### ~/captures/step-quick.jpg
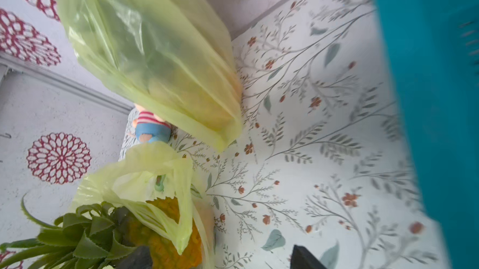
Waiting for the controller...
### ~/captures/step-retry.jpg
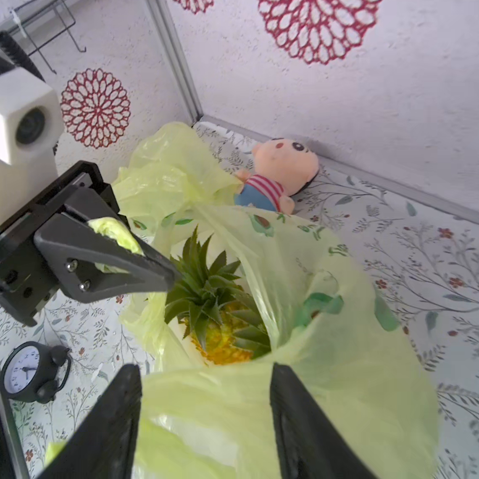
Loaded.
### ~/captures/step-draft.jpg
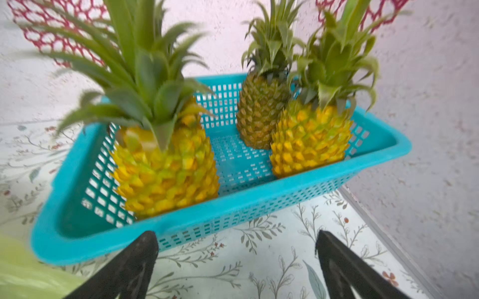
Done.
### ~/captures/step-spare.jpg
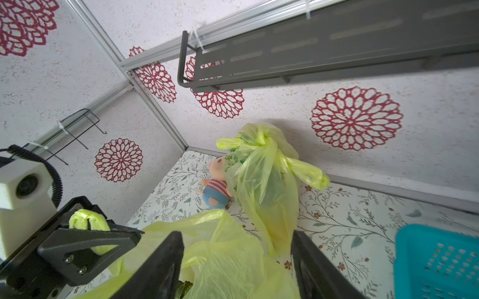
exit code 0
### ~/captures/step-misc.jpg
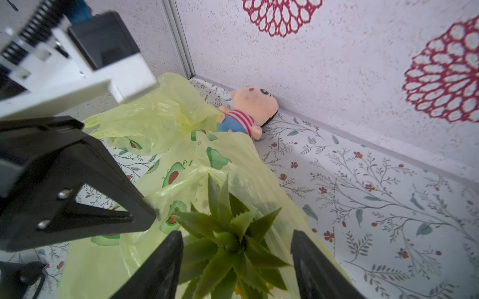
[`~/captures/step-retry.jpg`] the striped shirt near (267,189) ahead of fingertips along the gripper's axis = 40 centimetres
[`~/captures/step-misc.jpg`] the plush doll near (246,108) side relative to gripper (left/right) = Right
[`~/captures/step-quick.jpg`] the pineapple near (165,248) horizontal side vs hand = Left
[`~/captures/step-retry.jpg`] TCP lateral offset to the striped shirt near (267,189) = Right by 10 centimetres
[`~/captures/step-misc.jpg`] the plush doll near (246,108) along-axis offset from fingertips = 33 centimetres
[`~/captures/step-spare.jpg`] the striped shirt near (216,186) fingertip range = 44 centimetres
